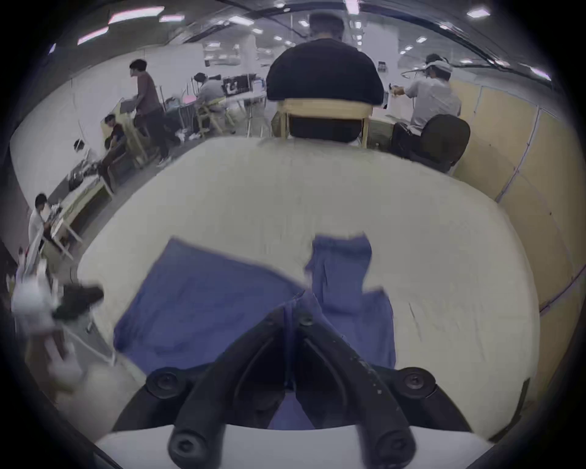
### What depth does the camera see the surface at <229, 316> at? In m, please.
0.289 m.

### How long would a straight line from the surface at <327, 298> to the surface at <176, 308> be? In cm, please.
31.2 cm.

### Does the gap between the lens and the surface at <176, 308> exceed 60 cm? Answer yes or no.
No.

